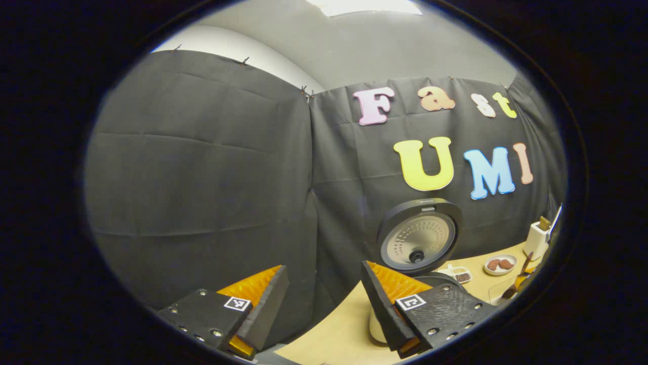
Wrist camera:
<question>how far away is the spot at (307,167) from the camera in this shot
[A] 156.4 cm
[B] 108.6 cm</question>
<answer>B</answer>
<question>The spot at (213,154) and the spot at (311,160): which is further from the camera?
[A] the spot at (311,160)
[B] the spot at (213,154)</question>
<answer>A</answer>
<question>distance from camera to the spot at (332,293)?
[A] 191.0 cm
[B] 88.0 cm</question>
<answer>B</answer>
<question>Which of the spot at (392,95) and the spot at (294,81) is the camera farther from?
[A] the spot at (294,81)
[B] the spot at (392,95)</question>
<answer>A</answer>
<question>Is the spot at (373,86) less than 200 cm from the camera?
[A] Yes
[B] No</question>
<answer>A</answer>
